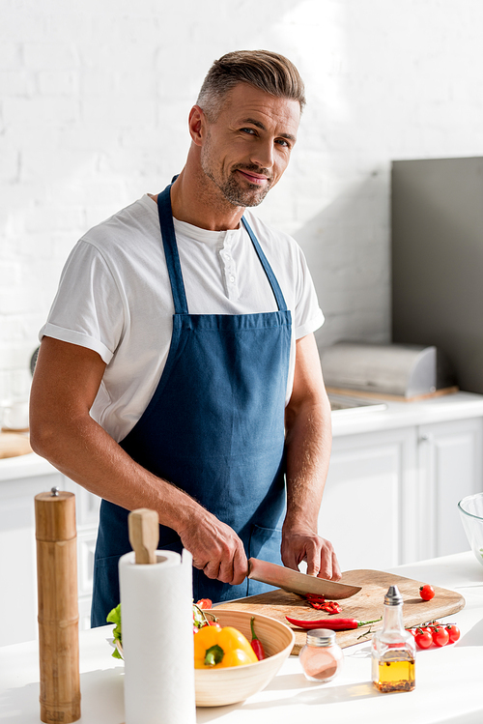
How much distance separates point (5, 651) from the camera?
4.37ft

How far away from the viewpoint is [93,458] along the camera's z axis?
1553 mm

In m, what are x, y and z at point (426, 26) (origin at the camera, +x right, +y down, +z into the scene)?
(0.79, -1.43, 3.71)

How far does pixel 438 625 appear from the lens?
1.34 metres

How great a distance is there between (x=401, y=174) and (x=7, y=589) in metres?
2.29

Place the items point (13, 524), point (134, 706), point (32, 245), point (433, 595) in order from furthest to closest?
point (32, 245) > point (13, 524) > point (433, 595) > point (134, 706)

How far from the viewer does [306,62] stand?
3.42 meters

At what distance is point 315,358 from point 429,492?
1378mm

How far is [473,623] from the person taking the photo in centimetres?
140

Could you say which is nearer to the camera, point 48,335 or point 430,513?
point 48,335

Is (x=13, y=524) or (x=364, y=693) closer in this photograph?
(x=364, y=693)

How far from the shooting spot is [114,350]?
1630mm

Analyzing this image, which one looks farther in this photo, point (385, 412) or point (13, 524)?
point (385, 412)

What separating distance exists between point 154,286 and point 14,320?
1387mm

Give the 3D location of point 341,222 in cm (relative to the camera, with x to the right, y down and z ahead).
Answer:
(41, -57, 360)

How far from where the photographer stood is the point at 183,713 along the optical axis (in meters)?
1.00

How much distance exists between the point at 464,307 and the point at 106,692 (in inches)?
99.7

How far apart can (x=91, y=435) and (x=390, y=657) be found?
668 millimetres

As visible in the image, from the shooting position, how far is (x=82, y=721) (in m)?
1.09

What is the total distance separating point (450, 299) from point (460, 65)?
3.68ft

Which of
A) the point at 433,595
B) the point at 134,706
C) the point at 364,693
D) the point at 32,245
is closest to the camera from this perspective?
the point at 134,706

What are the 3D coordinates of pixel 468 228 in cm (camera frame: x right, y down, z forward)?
(87, -51, 332)

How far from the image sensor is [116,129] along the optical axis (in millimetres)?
3033
